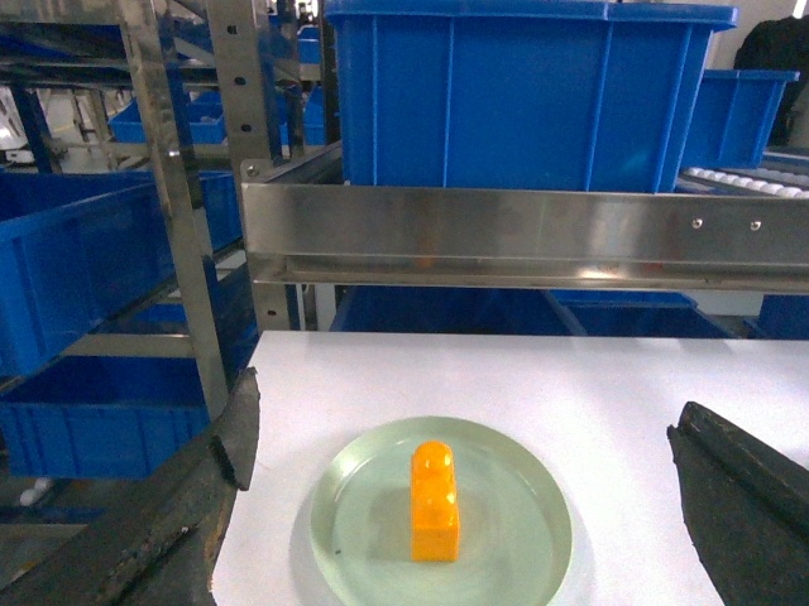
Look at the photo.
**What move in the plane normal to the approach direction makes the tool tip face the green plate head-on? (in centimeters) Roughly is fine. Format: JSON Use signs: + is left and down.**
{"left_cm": -6, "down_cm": 25}

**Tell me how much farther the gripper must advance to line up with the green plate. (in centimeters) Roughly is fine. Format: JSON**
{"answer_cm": 13}

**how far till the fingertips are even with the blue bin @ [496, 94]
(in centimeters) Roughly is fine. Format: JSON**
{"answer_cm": 41}

